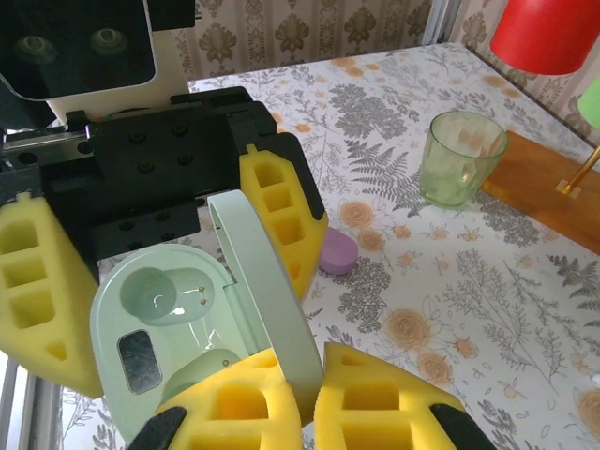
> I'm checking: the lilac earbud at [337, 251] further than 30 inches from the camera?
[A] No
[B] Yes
[A] No
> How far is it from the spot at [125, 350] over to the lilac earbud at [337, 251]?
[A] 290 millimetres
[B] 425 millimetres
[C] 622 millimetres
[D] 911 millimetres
[A] 290 millimetres
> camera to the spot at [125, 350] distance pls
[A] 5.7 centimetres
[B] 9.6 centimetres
[B] 9.6 centimetres
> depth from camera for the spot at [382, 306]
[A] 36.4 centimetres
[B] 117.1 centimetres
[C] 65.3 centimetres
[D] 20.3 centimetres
[A] 36.4 centimetres
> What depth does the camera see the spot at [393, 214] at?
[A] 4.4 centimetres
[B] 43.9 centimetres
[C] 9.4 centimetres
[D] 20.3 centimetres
[B] 43.9 centimetres
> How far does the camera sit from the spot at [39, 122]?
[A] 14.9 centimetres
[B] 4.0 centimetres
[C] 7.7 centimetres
[A] 14.9 centimetres
